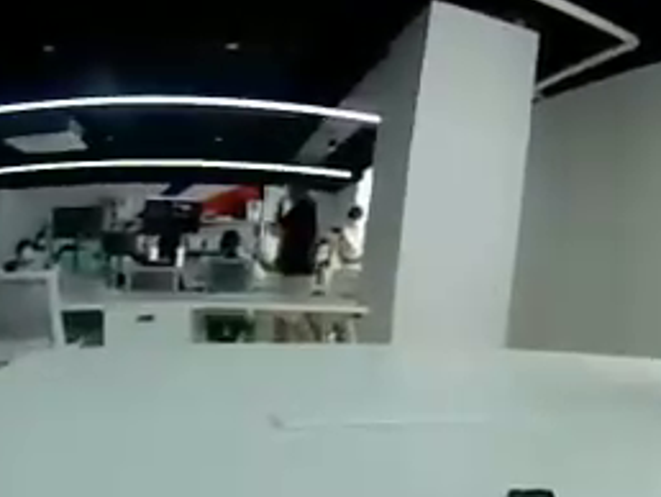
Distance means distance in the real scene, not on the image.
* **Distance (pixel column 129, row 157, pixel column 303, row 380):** 542.3 centimetres
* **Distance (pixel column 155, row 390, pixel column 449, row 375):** 42.3 centimetres
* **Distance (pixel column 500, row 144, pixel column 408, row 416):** 237.3 centimetres
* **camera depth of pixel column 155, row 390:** 62.7 centimetres
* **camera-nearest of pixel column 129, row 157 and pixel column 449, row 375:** pixel column 449, row 375
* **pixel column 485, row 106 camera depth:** 264.7 centimetres
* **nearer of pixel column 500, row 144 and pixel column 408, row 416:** pixel column 408, row 416
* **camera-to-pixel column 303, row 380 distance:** 69.8 centimetres
